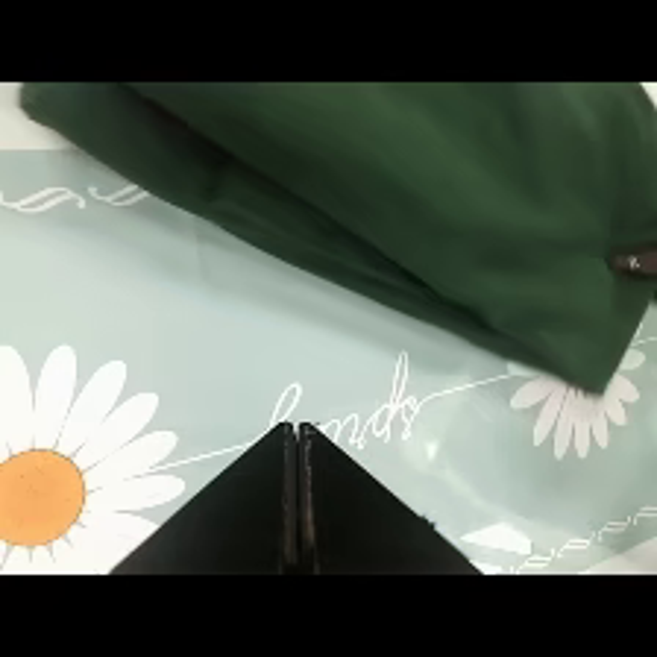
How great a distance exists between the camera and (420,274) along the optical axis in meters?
0.352

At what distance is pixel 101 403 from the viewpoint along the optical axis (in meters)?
0.285

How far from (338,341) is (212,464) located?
8.4cm

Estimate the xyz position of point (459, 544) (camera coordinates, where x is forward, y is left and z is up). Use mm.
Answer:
(382, -83, -111)

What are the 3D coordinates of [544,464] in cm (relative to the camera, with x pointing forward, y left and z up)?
(41.3, -13.9, -7.3)

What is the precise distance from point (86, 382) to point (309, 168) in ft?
0.432

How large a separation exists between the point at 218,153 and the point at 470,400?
0.187 meters

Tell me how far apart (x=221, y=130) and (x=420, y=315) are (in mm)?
138

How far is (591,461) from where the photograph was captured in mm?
435

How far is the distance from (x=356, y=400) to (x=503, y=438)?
0.337ft

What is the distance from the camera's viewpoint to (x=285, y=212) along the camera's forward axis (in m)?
0.322

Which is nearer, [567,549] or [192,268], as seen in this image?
[192,268]

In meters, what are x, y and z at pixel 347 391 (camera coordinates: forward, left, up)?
(0.343, -0.020, -0.025)

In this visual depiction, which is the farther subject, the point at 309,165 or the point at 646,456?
the point at 646,456

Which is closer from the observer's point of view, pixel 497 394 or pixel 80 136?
pixel 80 136

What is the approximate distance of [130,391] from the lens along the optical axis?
291mm

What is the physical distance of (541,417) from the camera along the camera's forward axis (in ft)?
1.348

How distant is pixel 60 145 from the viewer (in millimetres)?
273

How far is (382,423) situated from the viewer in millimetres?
354

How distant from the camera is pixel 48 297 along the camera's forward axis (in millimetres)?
274

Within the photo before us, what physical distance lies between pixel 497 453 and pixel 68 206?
25.9 centimetres
